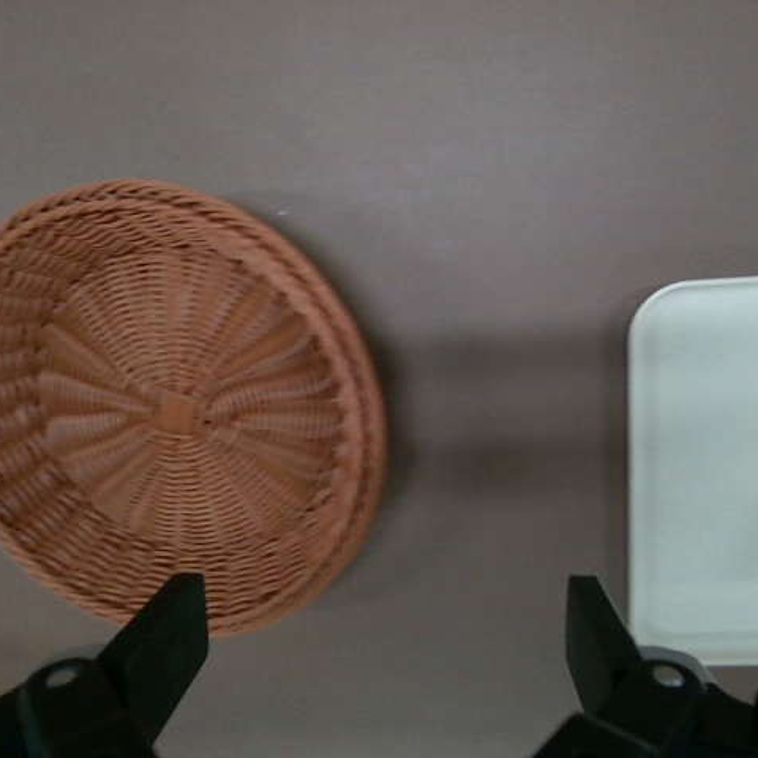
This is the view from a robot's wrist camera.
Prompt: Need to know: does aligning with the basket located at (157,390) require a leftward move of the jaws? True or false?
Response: True

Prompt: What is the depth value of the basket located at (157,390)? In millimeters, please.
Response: It's about 411 millimeters away.

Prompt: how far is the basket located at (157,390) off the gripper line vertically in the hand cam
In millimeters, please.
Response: Around 8 millimeters up, I think.

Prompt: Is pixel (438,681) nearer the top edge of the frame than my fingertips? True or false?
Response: False.

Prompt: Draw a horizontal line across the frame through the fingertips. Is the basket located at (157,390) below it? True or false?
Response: False.

